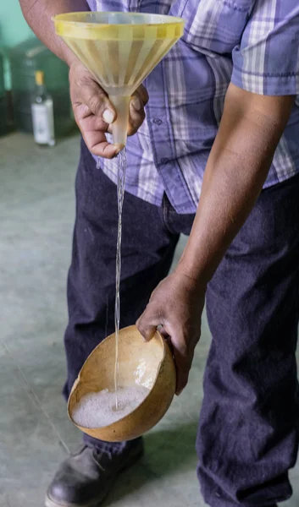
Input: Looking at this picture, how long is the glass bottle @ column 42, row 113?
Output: It's 0.28 metres long.
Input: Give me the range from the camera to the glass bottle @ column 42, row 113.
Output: Depth: 3.96 metres.
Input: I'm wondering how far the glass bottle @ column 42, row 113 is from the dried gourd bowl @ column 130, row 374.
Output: Straight line: 2.32 metres.
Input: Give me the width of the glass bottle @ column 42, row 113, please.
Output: 0.08 metres, roughly.
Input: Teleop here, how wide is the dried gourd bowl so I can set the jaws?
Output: 0.19 metres, roughly.
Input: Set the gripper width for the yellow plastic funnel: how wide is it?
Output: Probably around 0.18 metres.
